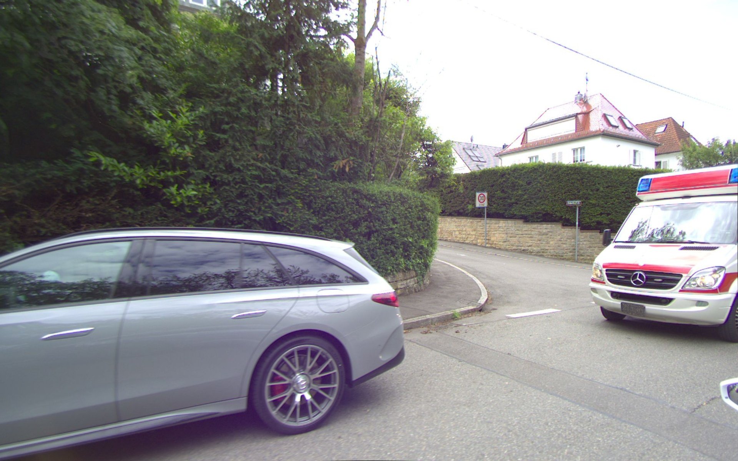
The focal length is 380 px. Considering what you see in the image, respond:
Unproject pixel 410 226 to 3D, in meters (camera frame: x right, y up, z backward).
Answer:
(0.90, 0.15, -8.80)

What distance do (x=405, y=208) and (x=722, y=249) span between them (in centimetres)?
537

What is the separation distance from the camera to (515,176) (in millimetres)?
20270

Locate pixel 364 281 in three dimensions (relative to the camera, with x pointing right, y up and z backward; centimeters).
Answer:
(-7, -40, -335)

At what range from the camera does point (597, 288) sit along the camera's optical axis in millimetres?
6535

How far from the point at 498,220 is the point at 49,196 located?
65.4 ft

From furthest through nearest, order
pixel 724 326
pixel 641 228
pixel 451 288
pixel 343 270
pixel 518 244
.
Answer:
pixel 518 244 → pixel 451 288 → pixel 641 228 → pixel 724 326 → pixel 343 270

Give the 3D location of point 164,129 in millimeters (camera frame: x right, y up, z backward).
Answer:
(-3021, 1451, -5506)

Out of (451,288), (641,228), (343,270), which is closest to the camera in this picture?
(343,270)

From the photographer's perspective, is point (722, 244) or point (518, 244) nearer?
point (722, 244)

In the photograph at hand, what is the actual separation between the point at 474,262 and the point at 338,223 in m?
9.30

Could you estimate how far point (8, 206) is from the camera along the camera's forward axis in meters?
5.88

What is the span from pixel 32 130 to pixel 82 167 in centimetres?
371

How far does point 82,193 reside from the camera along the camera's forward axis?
5.60 metres

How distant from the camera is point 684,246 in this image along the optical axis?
5913mm

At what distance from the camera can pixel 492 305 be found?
8.57 m

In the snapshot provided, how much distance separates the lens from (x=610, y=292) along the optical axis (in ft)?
20.8

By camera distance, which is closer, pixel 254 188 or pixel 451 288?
pixel 254 188

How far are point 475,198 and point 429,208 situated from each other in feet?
43.1

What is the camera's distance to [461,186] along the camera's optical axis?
23.8 meters

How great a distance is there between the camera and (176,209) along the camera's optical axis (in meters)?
6.32

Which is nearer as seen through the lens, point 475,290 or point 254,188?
point 254,188

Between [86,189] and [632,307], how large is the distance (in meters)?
8.29
